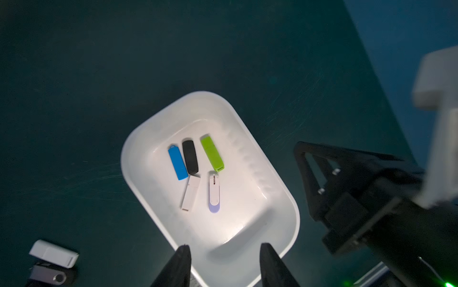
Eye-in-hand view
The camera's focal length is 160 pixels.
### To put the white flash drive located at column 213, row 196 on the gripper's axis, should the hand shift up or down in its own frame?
down

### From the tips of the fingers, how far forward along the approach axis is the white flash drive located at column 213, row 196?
5.5 in

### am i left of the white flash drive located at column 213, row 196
no

